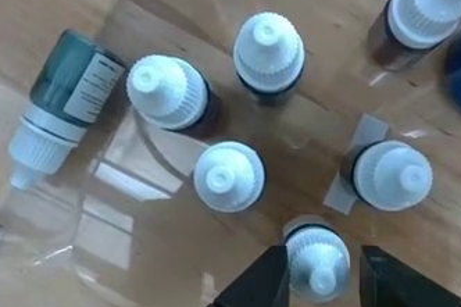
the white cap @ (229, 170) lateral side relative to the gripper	left
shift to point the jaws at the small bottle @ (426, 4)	right: 2.3 cm / up: 5.9 cm
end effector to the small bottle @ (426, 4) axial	1.8 cm
